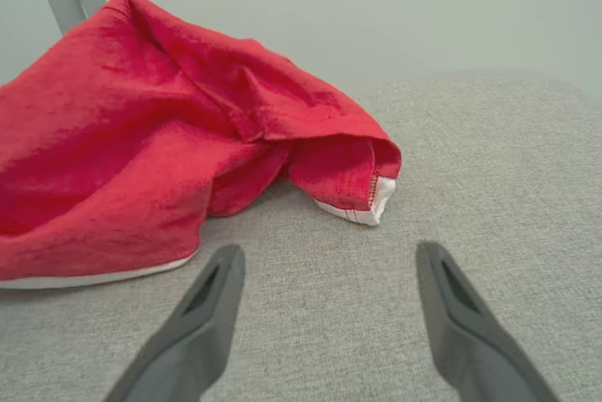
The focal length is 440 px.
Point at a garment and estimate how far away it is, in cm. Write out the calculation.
Pixel: (50, 185)
Endpoints: (53, 47), (103, 280)
Span in pixels = √((103 - 53)² + (280 - 47)²) = 238 px
Real span ≈ 11.5 cm
Distance from the camera = focal length · real span / span in pixels = 440 · 11.5 / 238 = 21.3 cm
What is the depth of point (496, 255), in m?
0.228
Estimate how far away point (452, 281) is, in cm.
9.4
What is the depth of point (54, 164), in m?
0.204
